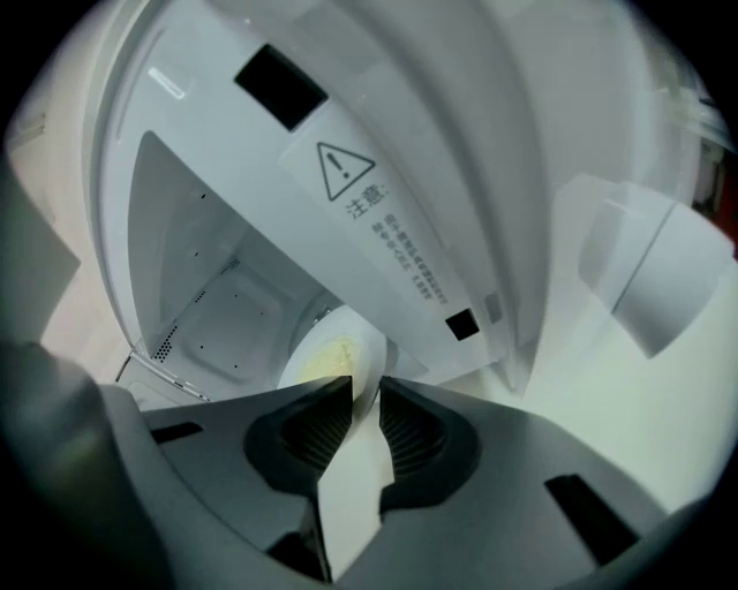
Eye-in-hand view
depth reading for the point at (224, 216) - 0.19 metres.
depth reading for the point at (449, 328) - 0.07 metres.
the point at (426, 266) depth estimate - 0.05 metres.
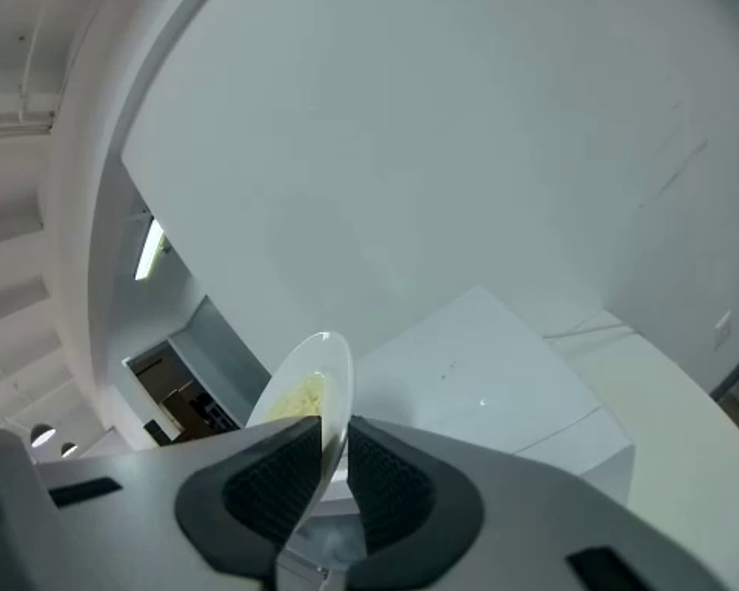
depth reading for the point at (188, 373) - 3.40 metres.
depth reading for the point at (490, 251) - 0.43 metres.
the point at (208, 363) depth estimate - 3.69 metres.
